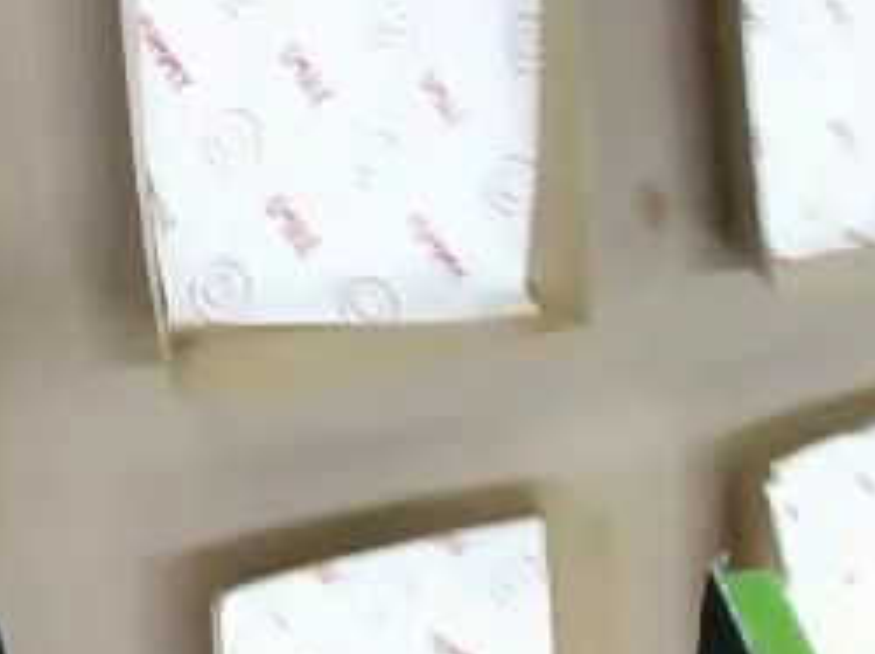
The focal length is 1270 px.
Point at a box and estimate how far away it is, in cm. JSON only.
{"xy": [348, 271], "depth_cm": 38.2}
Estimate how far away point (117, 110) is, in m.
0.354
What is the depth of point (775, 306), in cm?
44.7
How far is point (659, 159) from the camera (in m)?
0.422
